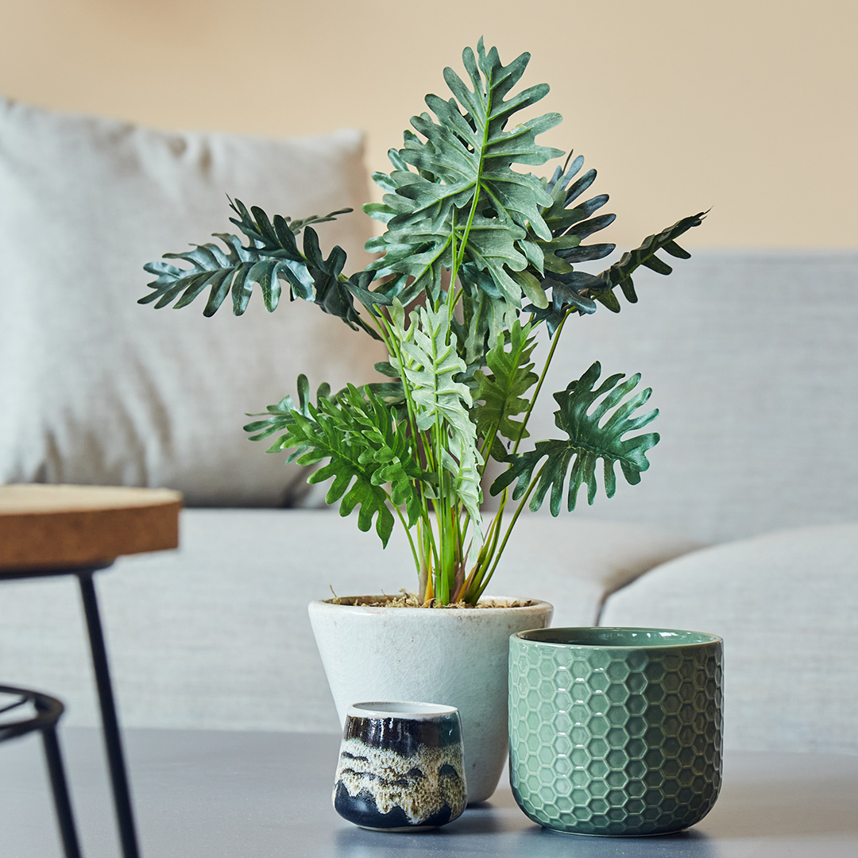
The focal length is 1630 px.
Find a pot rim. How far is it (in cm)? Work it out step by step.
Location: (434, 612)
Opposite edges: (311, 604), (553, 604)
Apparent size = 553 − 311 = 242 px
Actual size ≈ 15.4 cm
Depth = focal length × actual size / apparent size = 1630 × 15.4 / 242 = 103.7 cm
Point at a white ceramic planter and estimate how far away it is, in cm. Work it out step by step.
Location: (429, 666)
Opposite edges: (311, 619), (506, 697)
Apparent size = √((506 − 311)² + (697 − 619)²) = 210 px
Actual size ≈ 13.0 cm
Depth = focal length × actual size / apparent size = 1630 × 13.0 / 210 = 100.9 cm
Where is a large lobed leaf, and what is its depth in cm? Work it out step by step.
Location: (468, 183)
Opposite edges: (434, 299), (496, 50)
Apparent size = √((496 − 434)² + (299 − 50)²) = 257 px
Actual size ≈ 15.9 cm
Depth = focal length × actual size / apparent size = 1630 × 15.9 / 257 = 100.8 cm
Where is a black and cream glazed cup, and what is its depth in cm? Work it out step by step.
Location: (400, 767)
Opposite edges: (351, 821), (454, 709)
Apparent size = √((454 − 351)² + (821 − 709)²) = 152 px
Actual size ≈ 8.8 cm
Depth = focal length × actual size / apparent size = 1630 × 8.8 / 152 = 94.4 cm
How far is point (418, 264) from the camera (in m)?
1.027
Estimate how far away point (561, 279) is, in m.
1.007
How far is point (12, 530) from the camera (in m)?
0.696
